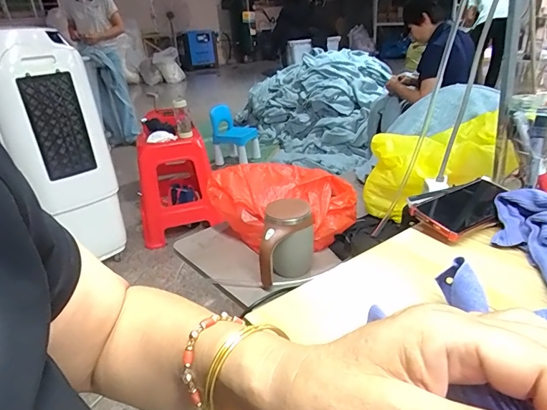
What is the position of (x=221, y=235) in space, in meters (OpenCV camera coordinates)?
(-0.120, 0.071, 0.933)

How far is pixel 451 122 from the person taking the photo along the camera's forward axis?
98.4 centimetres

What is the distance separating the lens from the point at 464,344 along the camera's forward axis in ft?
0.48

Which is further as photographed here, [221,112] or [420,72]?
[221,112]

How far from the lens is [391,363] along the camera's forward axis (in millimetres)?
153

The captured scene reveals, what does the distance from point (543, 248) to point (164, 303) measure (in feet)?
1.42

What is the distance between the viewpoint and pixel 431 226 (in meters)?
0.54

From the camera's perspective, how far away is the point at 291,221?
0.71 meters

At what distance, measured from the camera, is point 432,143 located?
0.81 m

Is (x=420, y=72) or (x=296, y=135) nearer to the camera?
(x=420, y=72)

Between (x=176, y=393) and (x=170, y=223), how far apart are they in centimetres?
170.4

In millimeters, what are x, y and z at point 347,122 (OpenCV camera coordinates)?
(506, -567, 2721)

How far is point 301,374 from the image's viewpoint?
6.67 inches

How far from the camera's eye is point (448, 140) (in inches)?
31.15

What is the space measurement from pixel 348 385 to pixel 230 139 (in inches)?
104.78

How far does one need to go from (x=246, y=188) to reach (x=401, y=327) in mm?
727

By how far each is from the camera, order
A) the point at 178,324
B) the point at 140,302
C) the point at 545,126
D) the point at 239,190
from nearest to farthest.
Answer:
the point at 178,324 → the point at 140,302 → the point at 545,126 → the point at 239,190

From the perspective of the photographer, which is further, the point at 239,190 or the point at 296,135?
the point at 296,135

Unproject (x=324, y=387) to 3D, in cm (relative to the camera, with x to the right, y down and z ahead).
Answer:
(2.0, 7.3, 15.9)

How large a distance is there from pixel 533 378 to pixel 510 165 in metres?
0.57

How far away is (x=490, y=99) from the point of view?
0.95 metres

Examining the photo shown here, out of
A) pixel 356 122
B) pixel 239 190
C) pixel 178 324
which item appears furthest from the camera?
pixel 356 122

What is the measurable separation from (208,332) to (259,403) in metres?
0.07
